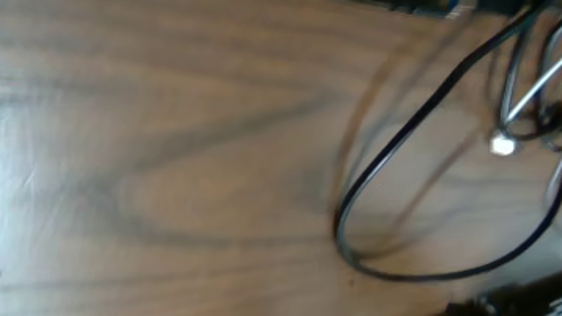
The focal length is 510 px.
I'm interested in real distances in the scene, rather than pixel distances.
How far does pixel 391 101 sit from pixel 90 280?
0.144 meters

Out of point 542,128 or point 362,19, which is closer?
point 362,19

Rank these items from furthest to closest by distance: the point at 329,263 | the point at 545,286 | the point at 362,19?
the point at 545,286 > the point at 329,263 > the point at 362,19

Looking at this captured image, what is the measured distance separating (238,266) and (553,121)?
0.226m

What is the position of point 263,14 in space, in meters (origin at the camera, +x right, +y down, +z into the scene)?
(-0.006, -0.046, 0.163)

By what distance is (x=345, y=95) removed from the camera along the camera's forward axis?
209 millimetres

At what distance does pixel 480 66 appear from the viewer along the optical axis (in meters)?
0.256

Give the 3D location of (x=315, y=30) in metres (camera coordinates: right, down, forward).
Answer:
(0.012, -0.044, 0.179)

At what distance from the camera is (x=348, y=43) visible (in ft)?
0.632

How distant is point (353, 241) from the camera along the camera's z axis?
0.915ft

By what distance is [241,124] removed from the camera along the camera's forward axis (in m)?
0.184

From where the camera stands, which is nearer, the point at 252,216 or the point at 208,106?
the point at 208,106

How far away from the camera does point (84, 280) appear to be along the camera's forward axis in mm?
181

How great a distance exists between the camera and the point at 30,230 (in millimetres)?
155

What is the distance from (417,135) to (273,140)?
3.54 inches

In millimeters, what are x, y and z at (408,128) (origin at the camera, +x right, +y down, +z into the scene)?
(58, -14, 246)

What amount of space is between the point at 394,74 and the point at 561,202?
0.285 metres

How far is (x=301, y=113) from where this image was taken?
0.653ft

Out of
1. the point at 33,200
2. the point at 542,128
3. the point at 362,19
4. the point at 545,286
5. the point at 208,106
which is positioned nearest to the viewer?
the point at 33,200

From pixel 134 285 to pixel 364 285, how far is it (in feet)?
0.530

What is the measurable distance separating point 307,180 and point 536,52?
144 millimetres

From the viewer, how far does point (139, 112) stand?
6.09 inches

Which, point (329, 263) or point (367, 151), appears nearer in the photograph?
point (367, 151)
